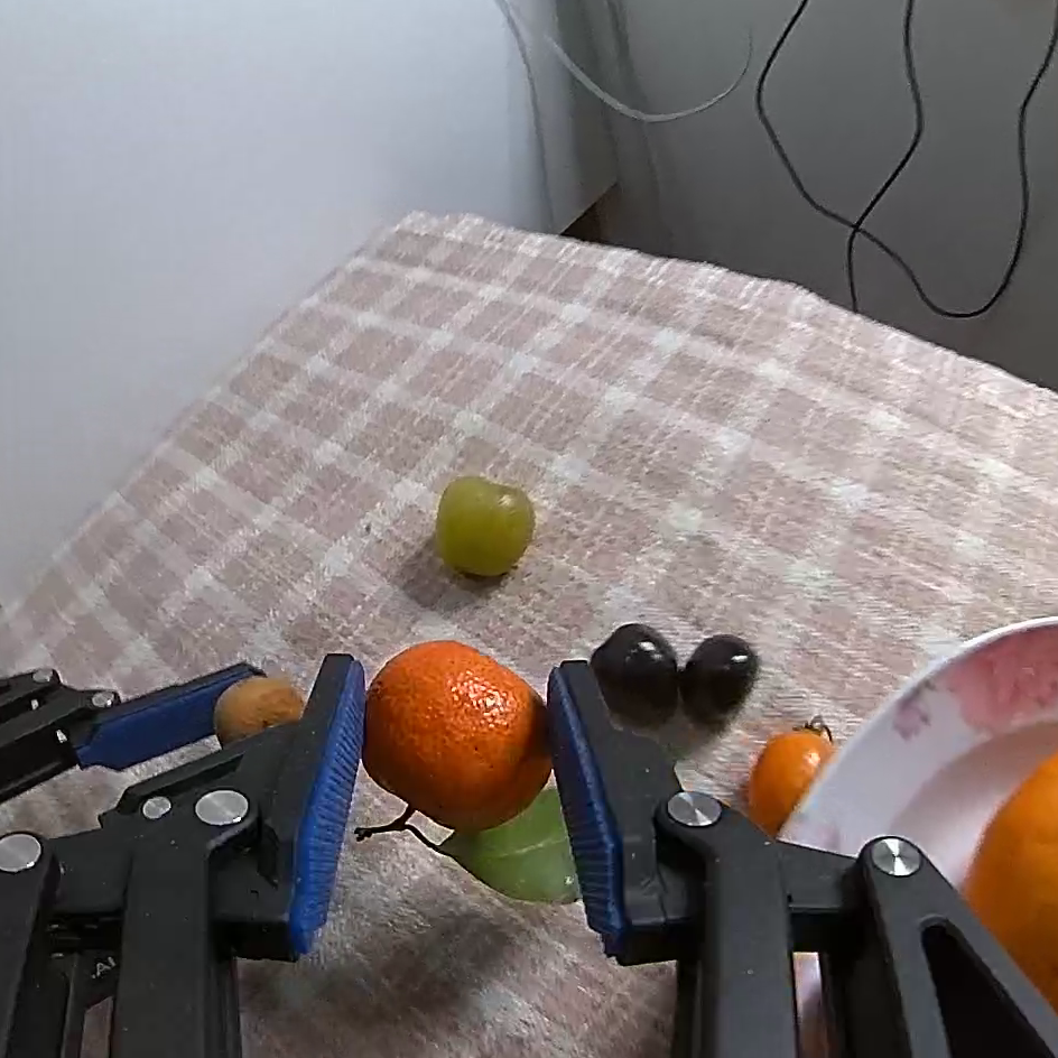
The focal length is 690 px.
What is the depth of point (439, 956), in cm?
15.7
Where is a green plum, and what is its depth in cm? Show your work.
Location: (484, 527)
Endpoints: (466, 578), (497, 481)
Span in pixels = √((497 − 466)² + (578 − 481)²) = 102 px
Physical span ≈ 3.3 cm
Depth = focal length × physical span ÷ span in pixels = 690 × 3.3 ÷ 102 = 22.3 cm
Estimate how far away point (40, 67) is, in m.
0.234
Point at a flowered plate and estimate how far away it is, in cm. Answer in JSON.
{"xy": [1005, 681], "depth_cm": 12.8}
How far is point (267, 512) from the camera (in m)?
0.281
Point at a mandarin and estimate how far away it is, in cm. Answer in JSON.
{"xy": [458, 732], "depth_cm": 11.2}
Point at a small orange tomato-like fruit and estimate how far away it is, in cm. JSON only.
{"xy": [787, 777], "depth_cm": 14.5}
